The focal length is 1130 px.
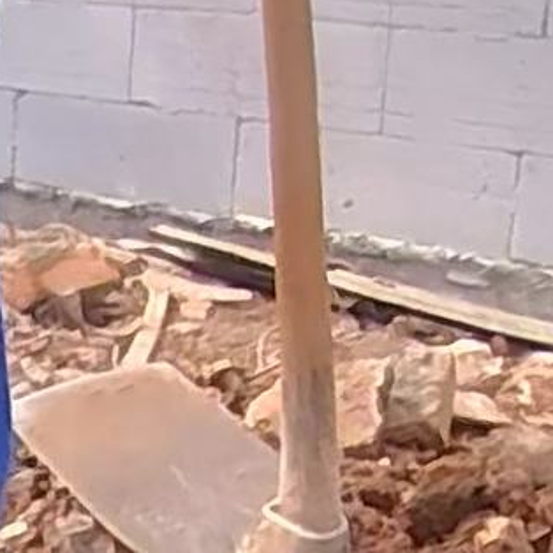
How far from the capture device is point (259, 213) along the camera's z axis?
2.483 meters

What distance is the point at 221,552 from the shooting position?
0.813m

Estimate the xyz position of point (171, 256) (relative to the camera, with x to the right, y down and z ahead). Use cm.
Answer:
(-17.2, -3.5, 192.5)

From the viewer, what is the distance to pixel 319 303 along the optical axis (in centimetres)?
77.6

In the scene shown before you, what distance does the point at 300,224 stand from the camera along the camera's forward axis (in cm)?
77.3

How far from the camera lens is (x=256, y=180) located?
98.87 inches

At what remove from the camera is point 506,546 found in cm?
79.8

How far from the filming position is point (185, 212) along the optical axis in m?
2.645

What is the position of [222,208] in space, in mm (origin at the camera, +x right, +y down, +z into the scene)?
(-118, -154, 2576)

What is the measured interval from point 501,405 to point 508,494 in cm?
53.1

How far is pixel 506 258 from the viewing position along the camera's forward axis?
221.7 centimetres

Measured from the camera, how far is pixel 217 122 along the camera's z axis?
8.528 ft

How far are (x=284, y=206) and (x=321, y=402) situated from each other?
0.135m

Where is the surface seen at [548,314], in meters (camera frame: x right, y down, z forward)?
(0.522, 0.073, 2.138)

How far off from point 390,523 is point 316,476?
0.169 meters

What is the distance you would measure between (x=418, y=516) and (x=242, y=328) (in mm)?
918
